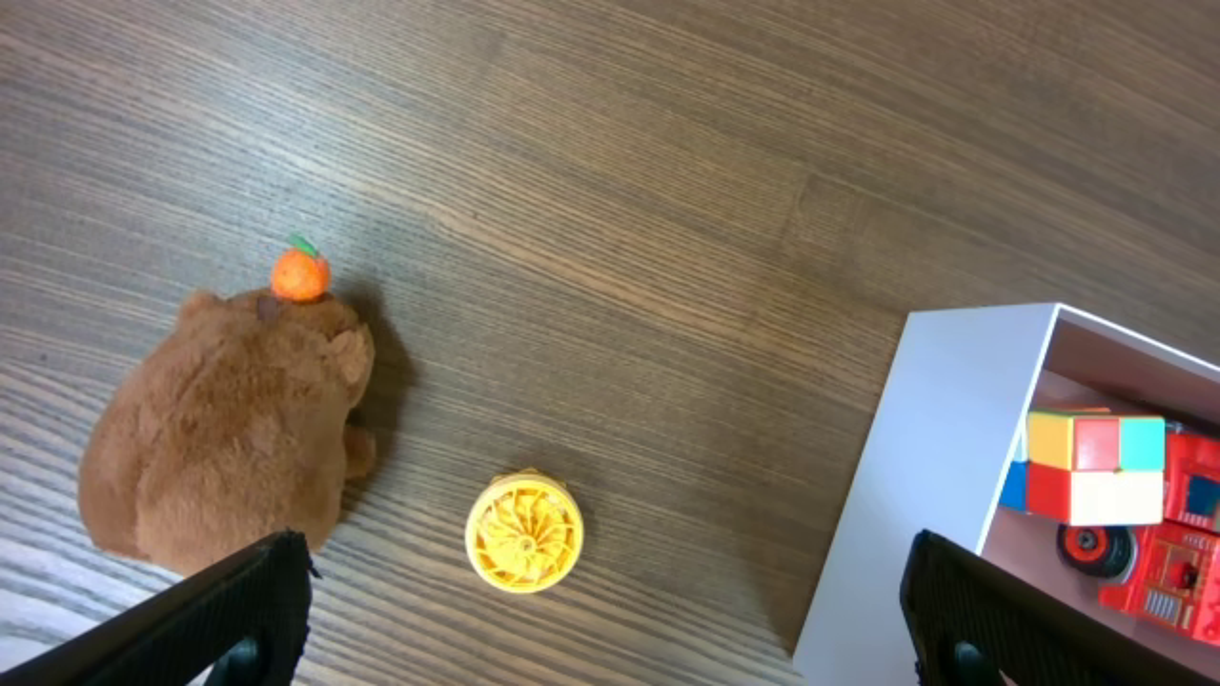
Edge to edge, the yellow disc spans 2.0 inches.
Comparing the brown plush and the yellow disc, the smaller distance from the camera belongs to the brown plush.
